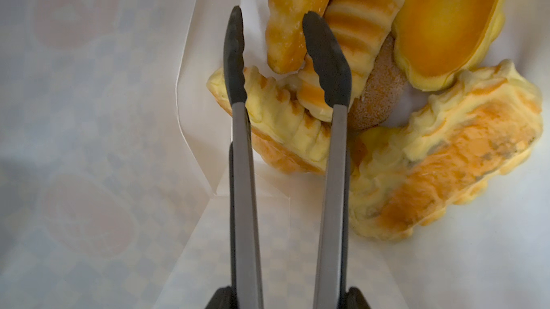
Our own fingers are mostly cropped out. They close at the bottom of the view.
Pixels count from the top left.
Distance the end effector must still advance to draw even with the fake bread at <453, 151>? 7 cm.
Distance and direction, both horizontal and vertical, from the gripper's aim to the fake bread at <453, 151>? 9 cm right, then 2 cm up.
